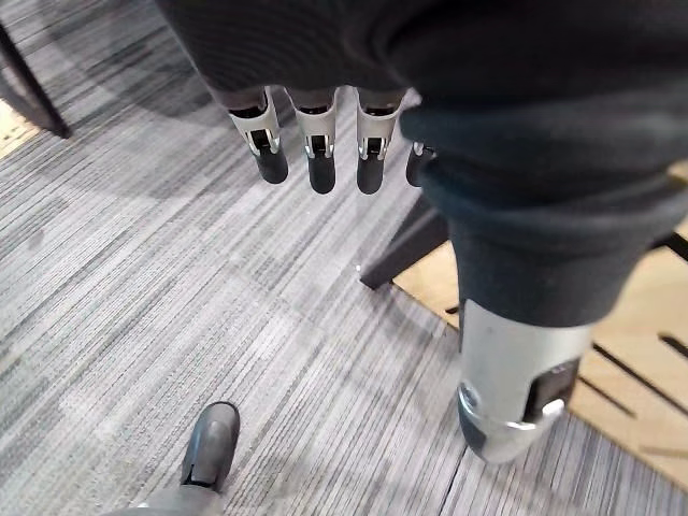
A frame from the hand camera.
Between point (97, 119) and point (233, 496), which is at greater depth?
A. point (233, 496)
B. point (97, 119)
B
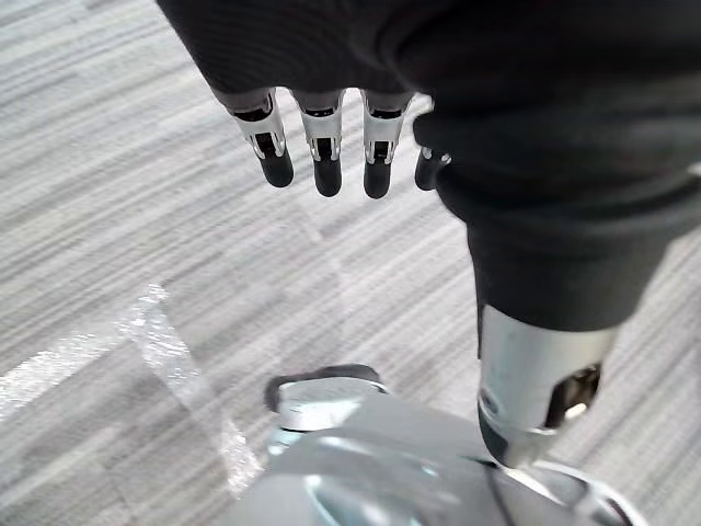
Between point (524, 472) and point (255, 43), which is at greater depth?
A. point (255, 43)
B. point (524, 472)
B
